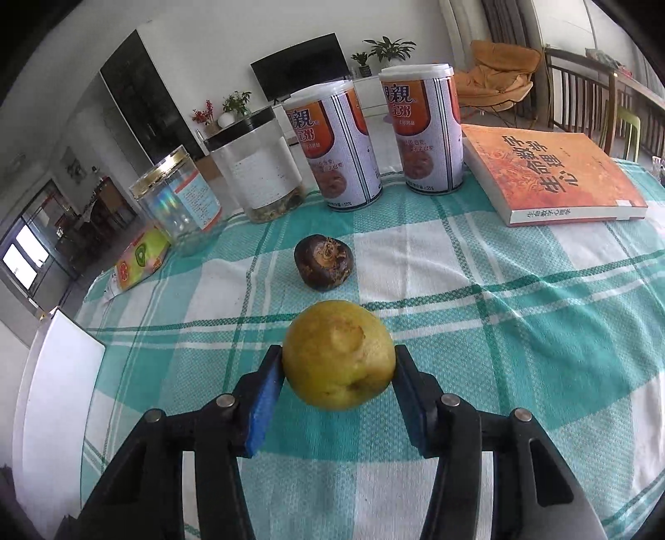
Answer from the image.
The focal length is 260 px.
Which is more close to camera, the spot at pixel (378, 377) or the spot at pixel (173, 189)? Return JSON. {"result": "spot at pixel (378, 377)"}
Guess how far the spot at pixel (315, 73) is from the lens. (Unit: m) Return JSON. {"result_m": 1.796}
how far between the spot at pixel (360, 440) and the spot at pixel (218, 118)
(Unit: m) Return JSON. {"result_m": 2.995}
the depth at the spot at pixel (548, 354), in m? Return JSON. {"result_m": 0.104}
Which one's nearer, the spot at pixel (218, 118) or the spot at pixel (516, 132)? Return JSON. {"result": "spot at pixel (516, 132)"}
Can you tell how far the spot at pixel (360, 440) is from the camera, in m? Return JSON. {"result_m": 0.116}
